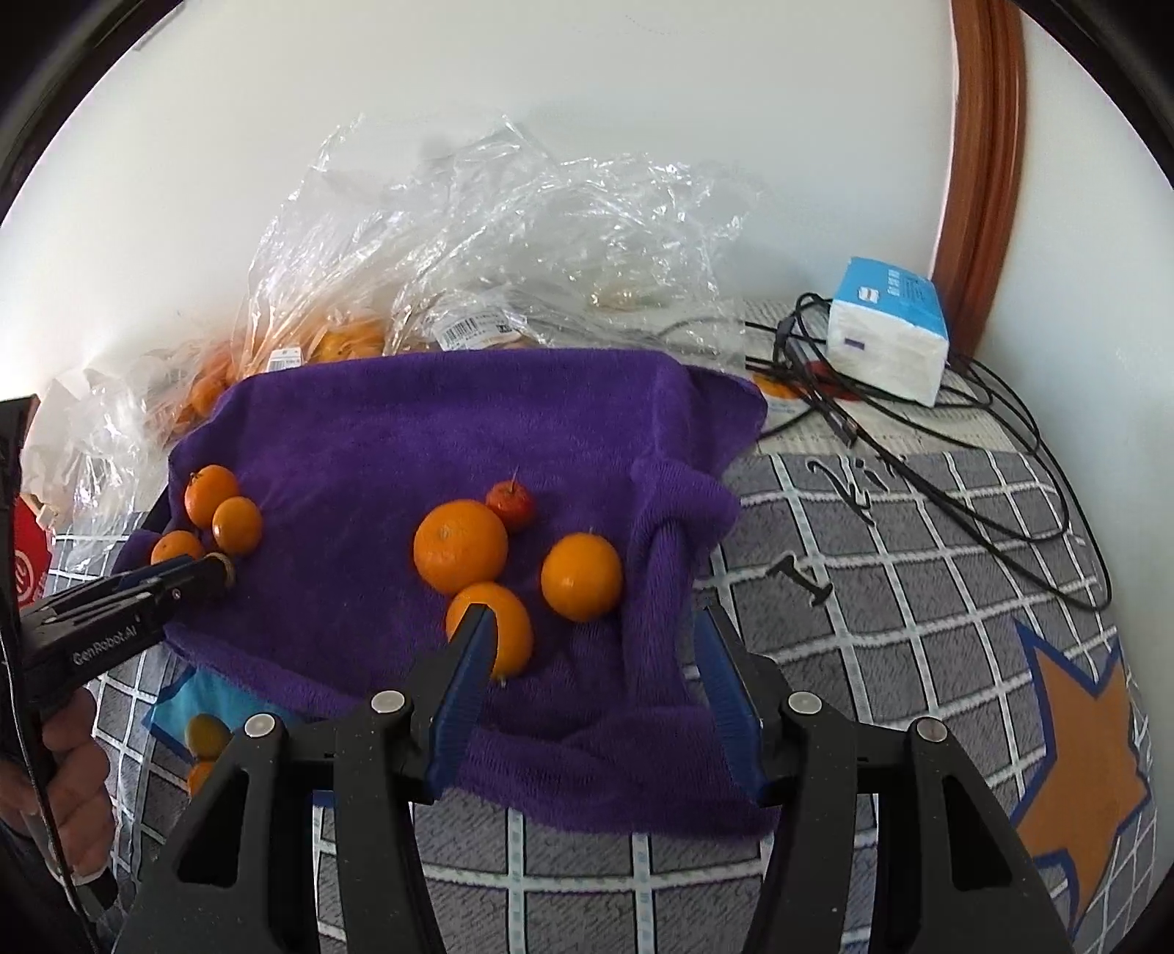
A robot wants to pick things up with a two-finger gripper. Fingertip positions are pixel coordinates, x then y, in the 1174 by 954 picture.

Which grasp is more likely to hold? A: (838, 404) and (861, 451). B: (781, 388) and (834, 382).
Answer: B

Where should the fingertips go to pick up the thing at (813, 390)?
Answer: [[771, 387], [843, 384]]

